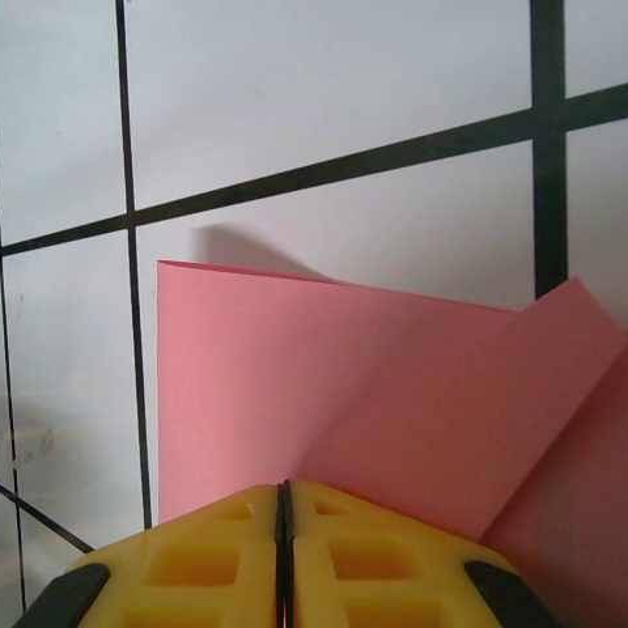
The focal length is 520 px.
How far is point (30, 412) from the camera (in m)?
0.191
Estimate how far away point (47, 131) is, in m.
0.165
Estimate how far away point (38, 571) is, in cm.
19.6
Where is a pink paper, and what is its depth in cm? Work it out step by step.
Location: (442, 450)
Endpoints: (434, 367), (518, 484)
Span in pixels = sqrt((518 - 434)^2 + (484 - 367)^2) = 144 px
Actual span ≈ 1.9 cm
Depth = focal length * actual span / span in pixels = 520 * 1.9 / 144 = 6.9 cm
